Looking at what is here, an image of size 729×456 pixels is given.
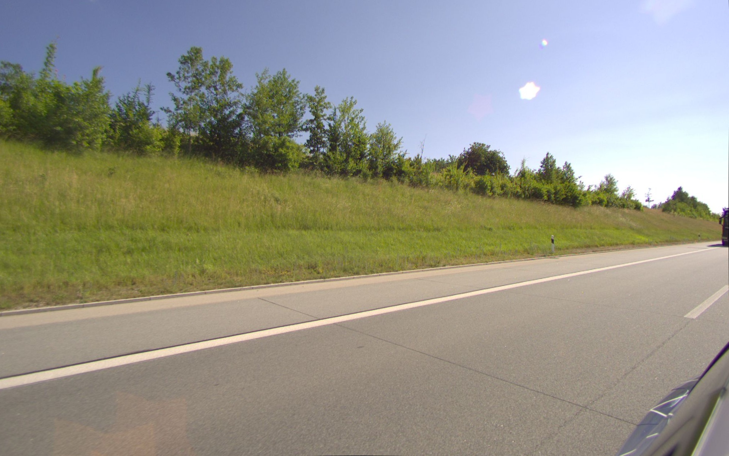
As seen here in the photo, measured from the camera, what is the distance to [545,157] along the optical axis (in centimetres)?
4536

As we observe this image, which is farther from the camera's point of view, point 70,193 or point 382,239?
point 382,239

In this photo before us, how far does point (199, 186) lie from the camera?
51.3 feet

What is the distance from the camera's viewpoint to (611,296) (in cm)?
827

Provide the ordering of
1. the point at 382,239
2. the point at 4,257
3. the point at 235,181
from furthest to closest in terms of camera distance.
the point at 235,181 > the point at 382,239 > the point at 4,257

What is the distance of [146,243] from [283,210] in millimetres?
5600

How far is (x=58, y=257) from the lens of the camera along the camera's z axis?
8924 mm

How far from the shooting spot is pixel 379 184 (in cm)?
2482

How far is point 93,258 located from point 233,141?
11963 millimetres

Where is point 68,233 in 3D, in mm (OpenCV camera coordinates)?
(-7741, 258, 10024)

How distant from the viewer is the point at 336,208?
676 inches

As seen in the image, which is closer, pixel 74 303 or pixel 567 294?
pixel 74 303

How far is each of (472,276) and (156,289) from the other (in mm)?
8635

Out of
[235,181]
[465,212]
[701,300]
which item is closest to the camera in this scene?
[701,300]

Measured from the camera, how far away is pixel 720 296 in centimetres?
835

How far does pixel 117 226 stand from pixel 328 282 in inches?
250

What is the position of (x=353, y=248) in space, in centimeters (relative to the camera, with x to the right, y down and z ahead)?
(-24, 91, 1460)

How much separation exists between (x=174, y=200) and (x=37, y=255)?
199 inches

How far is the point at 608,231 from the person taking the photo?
119 feet

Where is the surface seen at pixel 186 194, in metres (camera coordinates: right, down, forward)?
(-6.59, -1.08, 14.37)

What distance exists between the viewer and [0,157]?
12.3m

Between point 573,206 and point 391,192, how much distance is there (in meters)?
28.0

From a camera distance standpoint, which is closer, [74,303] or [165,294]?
[74,303]
